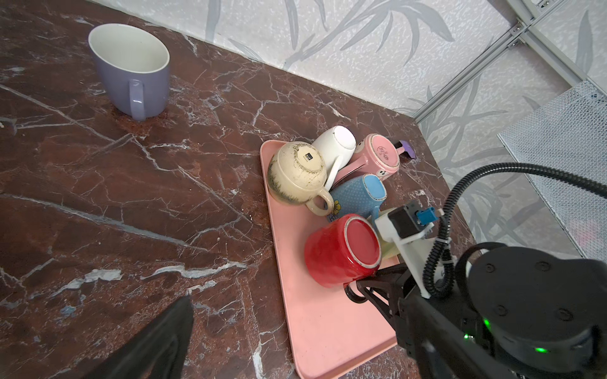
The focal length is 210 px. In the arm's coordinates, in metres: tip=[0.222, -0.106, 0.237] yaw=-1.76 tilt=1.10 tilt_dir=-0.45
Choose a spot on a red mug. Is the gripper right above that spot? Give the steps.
Red mug: at (342, 251)
Where the gripper would land: (216, 327)
Gap right in the picture ≈ 0.129 m
Gap up in the picture ≈ 0.079 m
Picture right, in the arm's axes = (cos(yaw), sin(yaw)) = (cos(-1.76), sin(-1.76)) = (-0.188, -0.982)
Picture up, in the arm's axes = (-sin(yaw), cos(yaw)) = (0.982, -0.188)
Move = gap right × picture right + gap up × picture up = 0.129 × (-0.188, -0.982) + 0.079 × (0.982, -0.188) = (0.053, -0.142) m
New position = tip + move = (0.222, -0.106) + (0.053, -0.142) = (0.275, -0.248) m
Distance to move = √(0.053² + (-0.142)²) = 0.152 m
Lined up (within 0.02 m)? 0.152 ≥ 0.02, so no
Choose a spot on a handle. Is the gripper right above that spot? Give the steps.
Handle: at (136, 86)
Where the gripper would land: (216, 327)
Gap right in the picture ≈ -0.163 m
Gap up in the picture ≈ 0.252 m
Picture right, in the arm's axes = (cos(yaw), sin(yaw)) = (cos(-1.76), sin(-1.76)) = (-0.188, -0.982)
Picture up, in the arm's axes = (-sin(yaw), cos(yaw)) = (0.982, -0.188)
Move = gap right × picture right + gap up × picture up = -0.163 × (-0.188, -0.982) + 0.252 × (0.982, -0.188) = (0.278, 0.113) m
New position = tip + move = (0.222, -0.106) + (0.278, 0.113) = (0.500, 0.007) m
Distance to move = √(0.278² + 0.113²) = 0.300 m
Lined up (within 0.02 m)? 0.300 ≥ 0.02, so no
